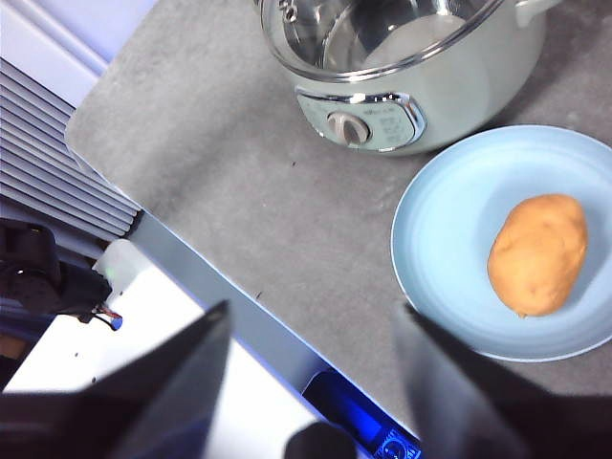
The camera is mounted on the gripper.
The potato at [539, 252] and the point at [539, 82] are 20.0cm apart.
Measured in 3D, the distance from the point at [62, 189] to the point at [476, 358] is 163.0cm.
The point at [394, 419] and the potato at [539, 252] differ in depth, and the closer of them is the potato at [539, 252].
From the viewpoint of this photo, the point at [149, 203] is 58.8cm away.
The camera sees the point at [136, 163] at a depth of 63.3cm.
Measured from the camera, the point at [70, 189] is 147.7cm away.
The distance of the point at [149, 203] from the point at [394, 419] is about 41.6cm.
